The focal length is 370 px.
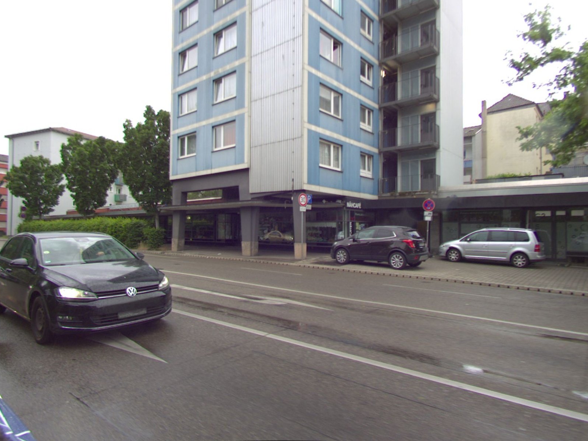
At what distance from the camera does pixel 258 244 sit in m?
19.6

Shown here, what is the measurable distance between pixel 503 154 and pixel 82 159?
46.0m

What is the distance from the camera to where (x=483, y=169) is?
148 ft

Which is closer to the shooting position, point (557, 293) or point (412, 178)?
point (557, 293)

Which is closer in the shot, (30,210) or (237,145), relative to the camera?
(237,145)

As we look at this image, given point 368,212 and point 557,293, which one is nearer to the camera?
point 557,293

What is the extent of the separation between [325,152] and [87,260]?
48.7 feet

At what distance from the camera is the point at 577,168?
29.7m

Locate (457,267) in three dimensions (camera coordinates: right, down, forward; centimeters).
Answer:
(692, 193, 1577)

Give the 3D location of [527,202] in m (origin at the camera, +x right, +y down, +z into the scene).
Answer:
(10.65, -0.81, 17.02)

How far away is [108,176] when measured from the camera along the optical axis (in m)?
38.4

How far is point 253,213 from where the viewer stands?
64.3 feet

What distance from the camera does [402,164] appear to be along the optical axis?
2349 cm

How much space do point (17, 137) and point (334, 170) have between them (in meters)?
57.0

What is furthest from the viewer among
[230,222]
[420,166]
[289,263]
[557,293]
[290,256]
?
[230,222]

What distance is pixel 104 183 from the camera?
3572 centimetres

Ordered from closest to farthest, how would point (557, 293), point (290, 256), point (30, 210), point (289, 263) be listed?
point (557, 293), point (289, 263), point (290, 256), point (30, 210)

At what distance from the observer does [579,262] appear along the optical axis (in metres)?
17.5

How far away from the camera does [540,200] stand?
16715 mm

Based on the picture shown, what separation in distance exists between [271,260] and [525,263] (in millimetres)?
11126

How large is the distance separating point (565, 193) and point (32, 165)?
5014cm

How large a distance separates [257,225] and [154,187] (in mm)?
12604

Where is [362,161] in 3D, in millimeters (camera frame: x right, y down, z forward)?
(4159, -3454, 22315)
